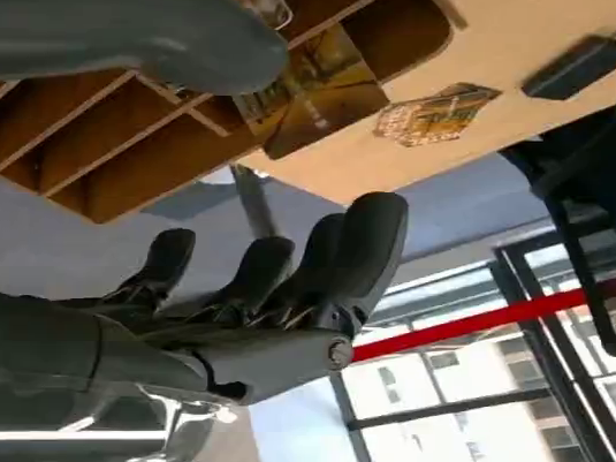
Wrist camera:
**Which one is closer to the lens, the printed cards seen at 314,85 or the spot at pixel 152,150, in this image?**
The printed cards seen at 314,85 sits closer.

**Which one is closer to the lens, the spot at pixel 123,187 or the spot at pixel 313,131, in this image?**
The spot at pixel 313,131 sits closer.

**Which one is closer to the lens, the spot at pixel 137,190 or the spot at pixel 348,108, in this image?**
The spot at pixel 348,108 sits closer.

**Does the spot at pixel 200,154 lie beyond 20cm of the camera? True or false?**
True.

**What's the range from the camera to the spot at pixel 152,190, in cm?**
It's 26.3cm away.

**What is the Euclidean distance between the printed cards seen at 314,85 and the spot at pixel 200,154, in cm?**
Roughly 6.9cm.

